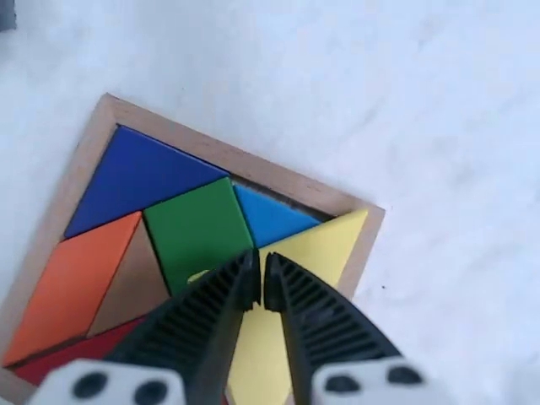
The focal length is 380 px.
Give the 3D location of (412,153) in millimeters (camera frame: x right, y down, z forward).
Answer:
(66, -19, 171)

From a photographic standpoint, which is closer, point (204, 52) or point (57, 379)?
point (57, 379)

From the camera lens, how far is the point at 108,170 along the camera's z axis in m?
0.16

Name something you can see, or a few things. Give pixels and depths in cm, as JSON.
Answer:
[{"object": "dark blue triangle", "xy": [136, 177], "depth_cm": 15.9}, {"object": "orange parallelogram", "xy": [72, 288], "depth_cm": 15.3}, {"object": "green square", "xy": [198, 229], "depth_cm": 15.5}, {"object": "square wooden tray", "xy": [95, 139], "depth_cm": 16.4}, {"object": "yellow triangle", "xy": [316, 254], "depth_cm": 15.6}, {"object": "light blue triangle", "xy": [270, 218], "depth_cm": 15.6}]

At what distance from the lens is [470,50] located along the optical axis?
7.09 inches

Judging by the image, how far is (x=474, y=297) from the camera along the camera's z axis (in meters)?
0.16

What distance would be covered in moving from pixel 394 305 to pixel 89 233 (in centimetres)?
12.8

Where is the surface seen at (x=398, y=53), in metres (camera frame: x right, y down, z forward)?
(0.062, -0.067, 0.179)

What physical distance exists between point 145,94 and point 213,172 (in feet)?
0.16

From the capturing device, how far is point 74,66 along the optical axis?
0.17 m

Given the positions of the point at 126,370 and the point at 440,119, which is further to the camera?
the point at 440,119

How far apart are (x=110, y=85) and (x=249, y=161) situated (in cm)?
7.2

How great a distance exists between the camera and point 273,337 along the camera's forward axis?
152 millimetres

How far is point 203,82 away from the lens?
173 millimetres

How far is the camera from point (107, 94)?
0.544 feet

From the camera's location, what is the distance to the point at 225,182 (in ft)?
0.52

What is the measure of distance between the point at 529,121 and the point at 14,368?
0.24 metres
